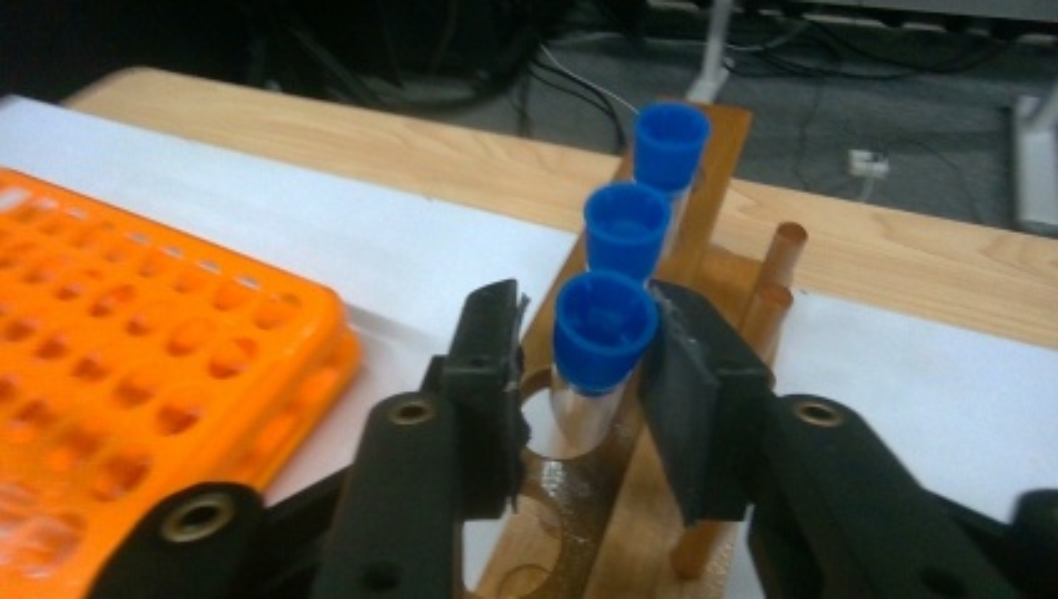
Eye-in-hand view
How wide should I open the fingers to get around the blue cap at <605, 305>?
about 1.4 centimeters
From this vantage point, how far off is the orange rack at <180, 353>?
about 19.2 centimeters
What's the distance from my viewpoint to the blue cap at <605, 305>?
about 7.8 centimeters
